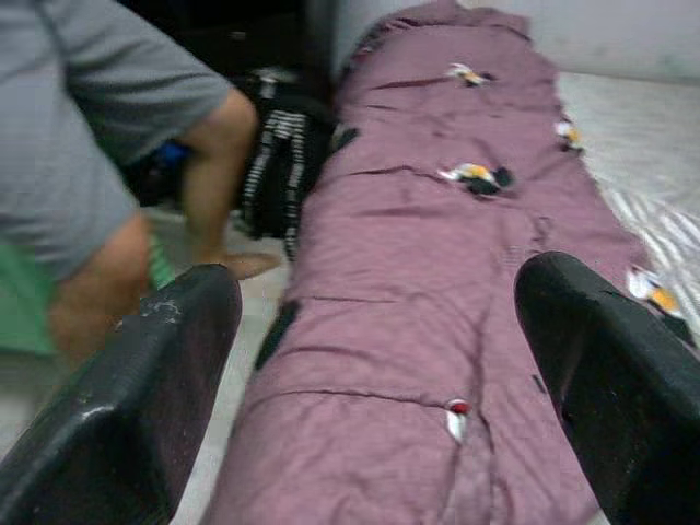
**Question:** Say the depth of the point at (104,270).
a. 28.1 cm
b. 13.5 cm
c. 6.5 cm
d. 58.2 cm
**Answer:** d. 58.2 cm

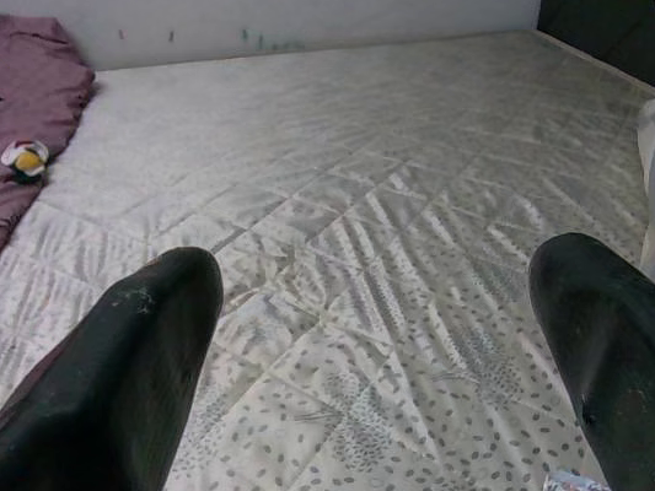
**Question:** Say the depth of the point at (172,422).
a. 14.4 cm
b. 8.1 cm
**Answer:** b. 8.1 cm

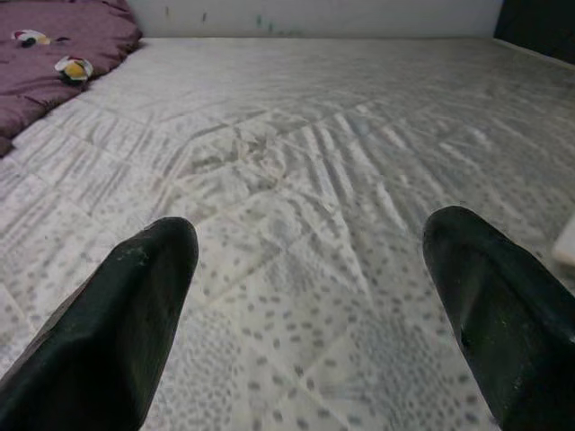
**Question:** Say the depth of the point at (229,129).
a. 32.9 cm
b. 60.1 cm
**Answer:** b. 60.1 cm

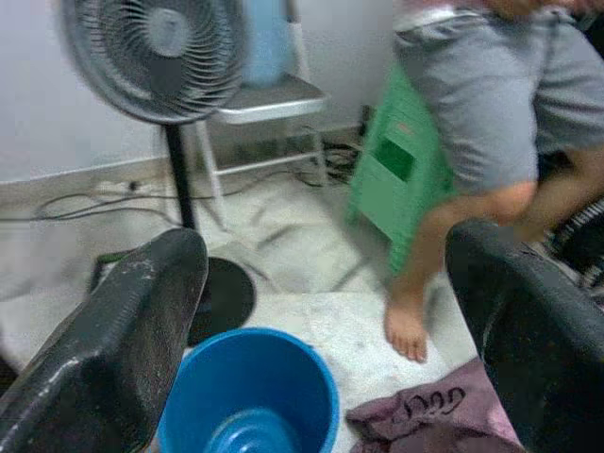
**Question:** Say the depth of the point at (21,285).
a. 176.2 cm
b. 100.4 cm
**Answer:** b. 100.4 cm

